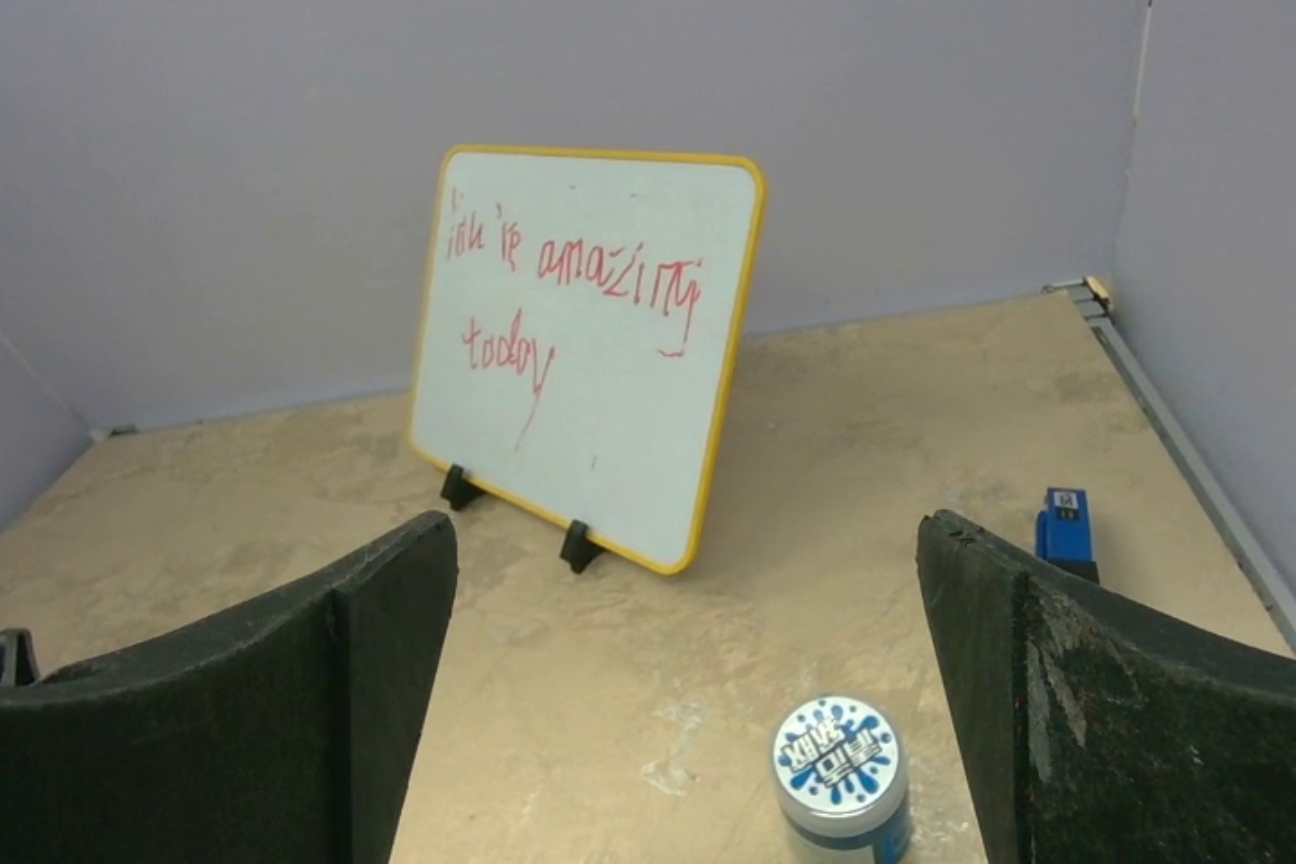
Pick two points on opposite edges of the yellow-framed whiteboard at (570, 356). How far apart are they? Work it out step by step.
True size ≈ 27.6 cm
Edge pixels: (541, 516), (609, 151)
Size in pixels = sqrt((609 - 541)^2 + (516 - 151)^2) = 371 px
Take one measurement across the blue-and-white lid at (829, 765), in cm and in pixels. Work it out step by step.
True size ≈ 6.0 cm
Edge pixels: (773, 765), (904, 765)
Size in pixels = 904 - 773 = 131 px
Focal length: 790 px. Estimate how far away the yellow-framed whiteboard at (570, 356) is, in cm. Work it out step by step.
Depth = focal length * true size / size in pixels = 790 * 27.6 / 371 = 58.8 cm
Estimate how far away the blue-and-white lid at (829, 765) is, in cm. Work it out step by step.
Depth = focal length * true size / size in pixels = 790 * 6.0 / 131 = 36.2 cm
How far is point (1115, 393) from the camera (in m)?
0.612
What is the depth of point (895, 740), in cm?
36.3
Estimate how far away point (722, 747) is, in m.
0.456
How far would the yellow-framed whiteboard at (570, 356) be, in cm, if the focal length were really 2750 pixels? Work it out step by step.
Depth = focal length * true size / size in pixels = 2750 * 27.6 / 371 = 204.6 cm
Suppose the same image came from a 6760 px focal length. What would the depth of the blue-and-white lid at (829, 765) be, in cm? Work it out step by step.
Depth = focal length * true size / size in pixels = 6760 * 6.0 / 131 = 309.6 cm
